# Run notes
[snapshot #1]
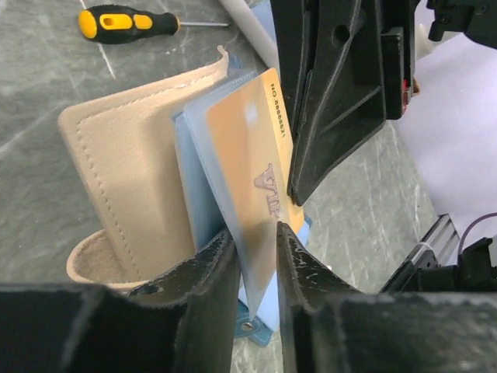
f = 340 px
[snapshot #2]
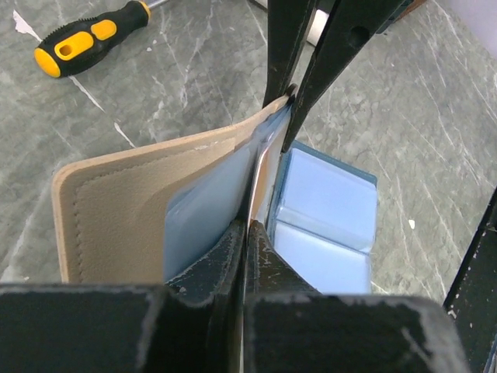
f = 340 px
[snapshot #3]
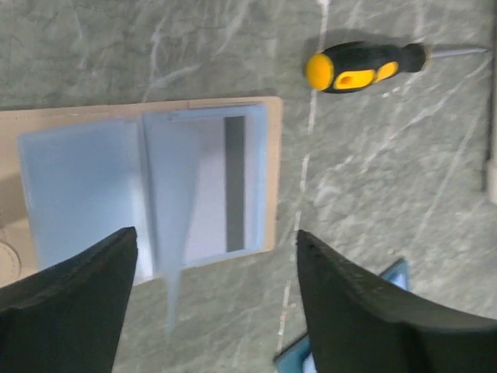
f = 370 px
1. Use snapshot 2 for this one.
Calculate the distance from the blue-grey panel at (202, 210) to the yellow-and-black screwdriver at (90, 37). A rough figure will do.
20 centimeters
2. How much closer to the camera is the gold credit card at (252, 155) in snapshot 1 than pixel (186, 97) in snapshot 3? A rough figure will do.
7 centimeters
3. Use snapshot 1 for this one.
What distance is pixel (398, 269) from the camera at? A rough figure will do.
52 centimeters
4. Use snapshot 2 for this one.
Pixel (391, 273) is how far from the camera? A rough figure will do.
31 centimeters
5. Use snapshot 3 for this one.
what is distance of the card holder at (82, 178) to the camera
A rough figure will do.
19 centimeters
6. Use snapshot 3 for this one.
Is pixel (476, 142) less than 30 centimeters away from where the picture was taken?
no
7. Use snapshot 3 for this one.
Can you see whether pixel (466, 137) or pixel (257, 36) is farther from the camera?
pixel (466, 137)
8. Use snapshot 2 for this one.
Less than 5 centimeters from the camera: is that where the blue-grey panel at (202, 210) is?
no
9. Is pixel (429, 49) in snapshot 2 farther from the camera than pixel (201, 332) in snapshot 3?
yes
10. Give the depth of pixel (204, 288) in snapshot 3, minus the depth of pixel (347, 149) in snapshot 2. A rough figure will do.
-10 centimeters
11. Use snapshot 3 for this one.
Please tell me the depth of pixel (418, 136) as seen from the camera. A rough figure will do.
32 centimeters
